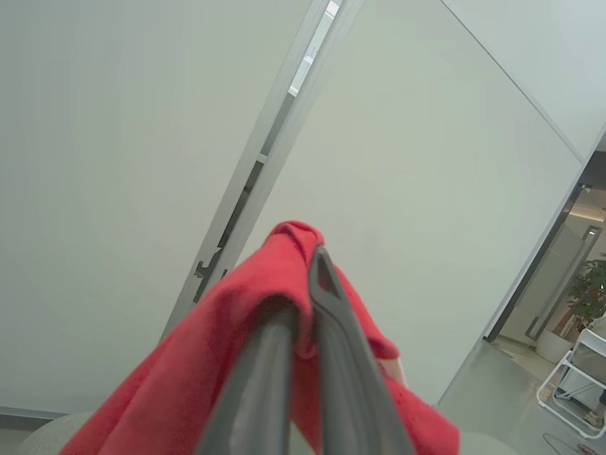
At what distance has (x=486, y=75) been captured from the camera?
2.551 feet

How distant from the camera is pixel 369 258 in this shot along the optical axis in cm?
82.1

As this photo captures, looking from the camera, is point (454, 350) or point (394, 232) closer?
point (394, 232)

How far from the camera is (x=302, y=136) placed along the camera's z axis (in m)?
0.653

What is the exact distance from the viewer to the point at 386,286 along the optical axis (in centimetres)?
87.4

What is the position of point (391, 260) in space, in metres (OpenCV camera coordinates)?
(0.241, 0.089, 0.851)

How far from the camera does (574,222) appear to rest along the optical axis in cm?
377.9

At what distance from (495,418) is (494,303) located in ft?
5.296

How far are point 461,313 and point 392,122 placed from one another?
69.5 centimetres

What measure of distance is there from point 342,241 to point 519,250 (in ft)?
2.282

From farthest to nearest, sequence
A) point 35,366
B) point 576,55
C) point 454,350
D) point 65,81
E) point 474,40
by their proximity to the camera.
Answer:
point 454,350 > point 576,55 > point 474,40 > point 35,366 > point 65,81

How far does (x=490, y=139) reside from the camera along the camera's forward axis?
2.787 ft

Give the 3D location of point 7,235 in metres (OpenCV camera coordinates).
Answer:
(-0.517, 0.014, 0.510)

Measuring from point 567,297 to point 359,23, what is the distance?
4.741 metres

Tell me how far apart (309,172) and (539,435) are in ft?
8.868

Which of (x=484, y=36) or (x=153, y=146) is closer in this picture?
(x=153, y=146)

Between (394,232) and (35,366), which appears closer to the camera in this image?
(35,366)

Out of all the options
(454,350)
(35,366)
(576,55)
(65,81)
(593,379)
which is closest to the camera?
(65,81)

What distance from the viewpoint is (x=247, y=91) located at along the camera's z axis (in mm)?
590

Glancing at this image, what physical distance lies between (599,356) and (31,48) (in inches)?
132.50

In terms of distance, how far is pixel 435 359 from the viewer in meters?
1.068

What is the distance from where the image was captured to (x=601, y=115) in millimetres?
1006

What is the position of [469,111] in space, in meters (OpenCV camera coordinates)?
(0.424, -0.295, 0.793)
